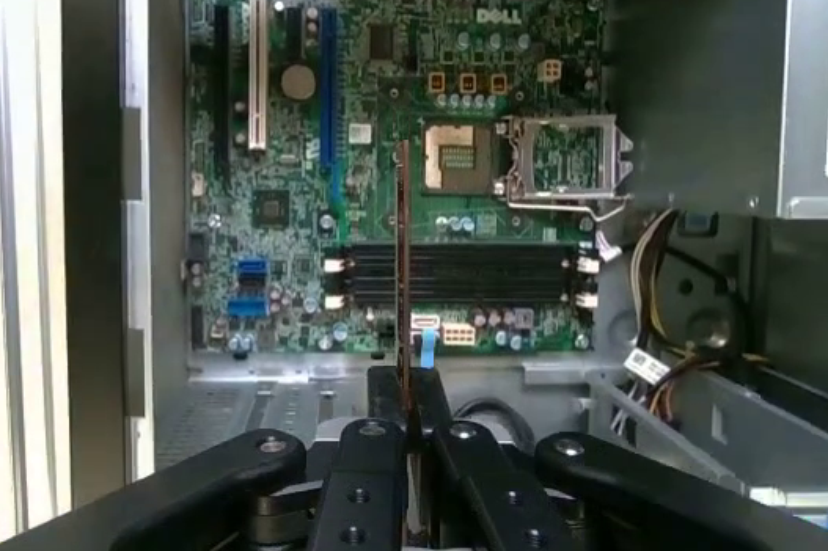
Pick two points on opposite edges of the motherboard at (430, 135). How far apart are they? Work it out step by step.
Actual span ≈ 24.6 cm
Edge pixels: (187, 135), (604, 135)
Span in pixels = 604 - 187 = 417 px
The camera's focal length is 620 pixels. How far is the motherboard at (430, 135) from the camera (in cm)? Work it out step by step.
Depth = focal length * actual span / span in pixels = 620 * 24.6 / 417 = 36.6 cm
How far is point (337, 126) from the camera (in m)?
0.367
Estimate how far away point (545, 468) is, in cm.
10.7
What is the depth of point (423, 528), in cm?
12.0
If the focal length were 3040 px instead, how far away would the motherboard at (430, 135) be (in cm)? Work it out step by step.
Depth = focal length * actual span / span in pixels = 3040 * 24.6 / 417 = 179.3 cm
